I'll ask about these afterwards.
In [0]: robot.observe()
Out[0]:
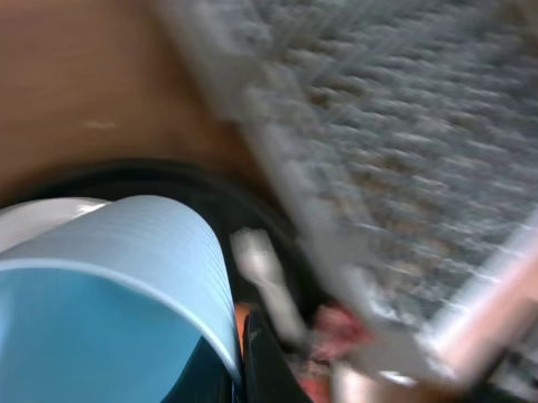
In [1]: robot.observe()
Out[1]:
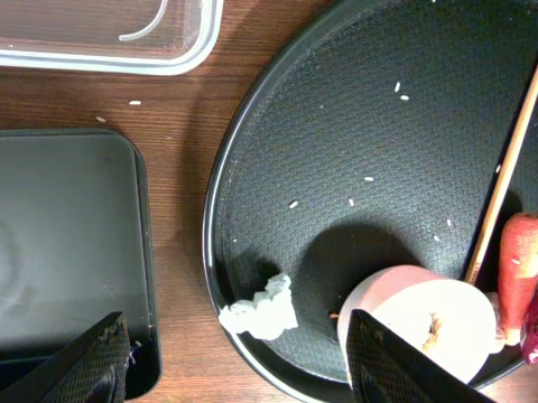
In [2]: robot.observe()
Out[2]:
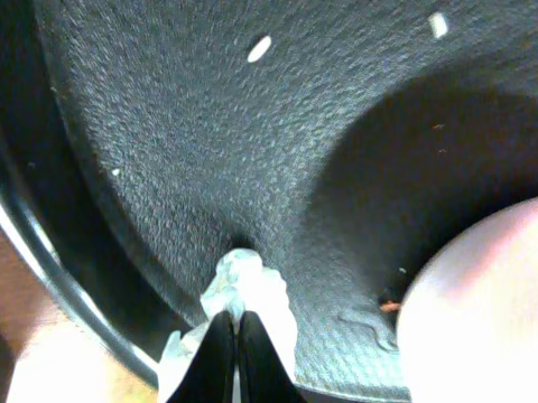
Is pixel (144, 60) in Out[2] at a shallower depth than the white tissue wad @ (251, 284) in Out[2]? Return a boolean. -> True
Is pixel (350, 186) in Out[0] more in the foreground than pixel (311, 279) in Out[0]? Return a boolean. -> False
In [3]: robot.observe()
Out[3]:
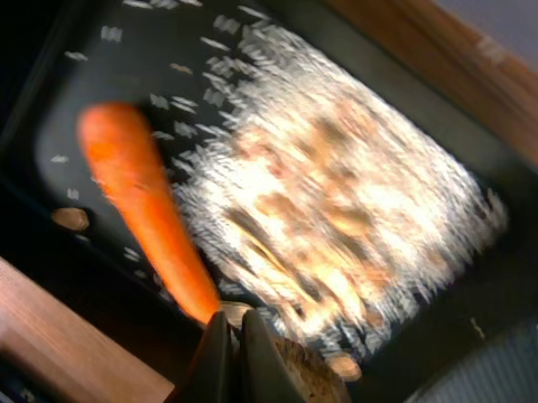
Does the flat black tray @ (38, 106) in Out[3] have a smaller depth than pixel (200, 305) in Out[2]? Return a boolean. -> False
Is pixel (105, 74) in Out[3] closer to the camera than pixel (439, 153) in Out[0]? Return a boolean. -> True
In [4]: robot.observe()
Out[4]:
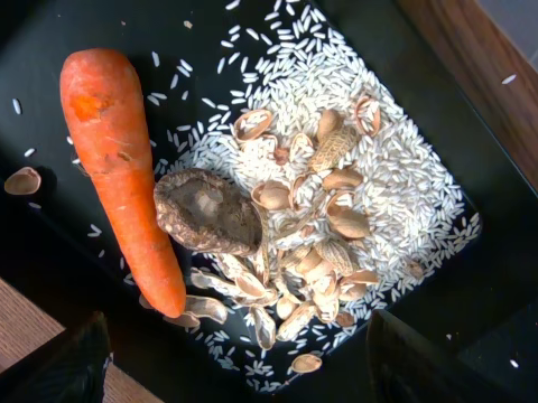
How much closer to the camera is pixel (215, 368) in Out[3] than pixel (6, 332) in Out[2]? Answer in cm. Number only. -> 6.3
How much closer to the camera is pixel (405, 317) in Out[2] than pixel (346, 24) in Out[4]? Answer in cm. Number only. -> 2.7
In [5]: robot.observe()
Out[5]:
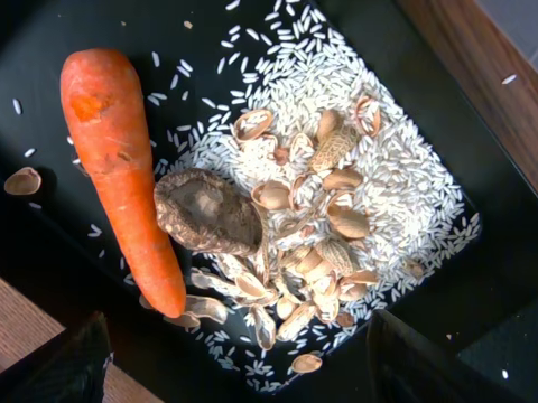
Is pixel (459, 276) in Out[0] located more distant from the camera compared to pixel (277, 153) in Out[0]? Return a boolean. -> True
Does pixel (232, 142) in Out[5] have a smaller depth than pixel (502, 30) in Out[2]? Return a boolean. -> False
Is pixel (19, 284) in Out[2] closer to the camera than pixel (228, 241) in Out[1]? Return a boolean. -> True
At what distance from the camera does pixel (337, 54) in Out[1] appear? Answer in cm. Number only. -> 23.9
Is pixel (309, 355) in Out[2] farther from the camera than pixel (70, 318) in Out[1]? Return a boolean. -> False
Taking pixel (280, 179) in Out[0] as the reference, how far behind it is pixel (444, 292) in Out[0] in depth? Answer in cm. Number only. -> 6.8
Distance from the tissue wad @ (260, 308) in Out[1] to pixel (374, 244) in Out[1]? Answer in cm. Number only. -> 10.5
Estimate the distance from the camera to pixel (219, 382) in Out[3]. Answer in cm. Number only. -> 6.0
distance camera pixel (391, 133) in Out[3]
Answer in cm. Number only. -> 18.4
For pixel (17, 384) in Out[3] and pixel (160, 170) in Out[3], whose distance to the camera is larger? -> pixel (17, 384) in Out[3]
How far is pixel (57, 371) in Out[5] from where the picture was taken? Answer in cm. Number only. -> 6.7
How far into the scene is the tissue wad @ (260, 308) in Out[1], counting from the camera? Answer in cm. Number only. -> 25.7
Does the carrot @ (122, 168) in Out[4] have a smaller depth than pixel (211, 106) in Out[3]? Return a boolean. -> True
